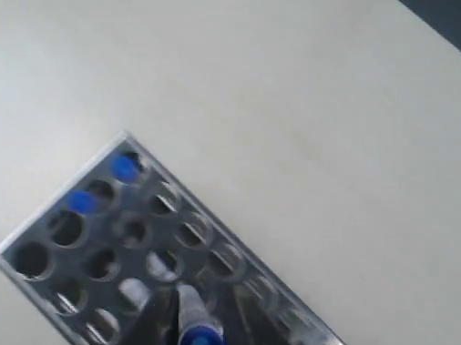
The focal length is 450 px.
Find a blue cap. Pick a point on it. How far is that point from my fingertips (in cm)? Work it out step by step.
Where the fingertips would meet: at (202, 319), depth ≈ 12.0 cm
Blue cap: at (124, 167), depth ≈ 26.7 cm
Forward = object depth − fingertip depth = 26.7 − 12.0 = 14.7 cm
Right of the fingertips ≈ -4.7 cm
Down from the fingertips ≈ -5.1 cm
Distance = √(forward² + right² + down²) = √(14.7² + (-4.7)² + (-5.1)²) = 16.3 cm
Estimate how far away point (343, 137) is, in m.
0.370
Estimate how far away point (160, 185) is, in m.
0.268
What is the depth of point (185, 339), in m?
0.112
